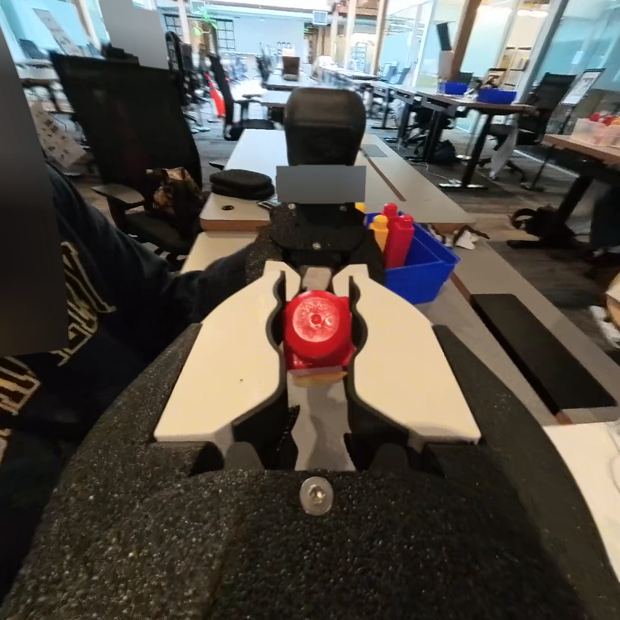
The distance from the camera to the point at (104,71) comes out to 1.07 metres.
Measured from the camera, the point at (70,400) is 0.26 metres away.
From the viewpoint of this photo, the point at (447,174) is 3.48 metres away.
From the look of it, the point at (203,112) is 4.82 metres from the camera.
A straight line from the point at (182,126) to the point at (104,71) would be 0.31 metres long.
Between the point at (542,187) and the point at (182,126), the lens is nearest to the point at (182,126).
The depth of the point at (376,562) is 0.04 metres.
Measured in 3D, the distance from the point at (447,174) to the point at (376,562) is 4.23 metres.
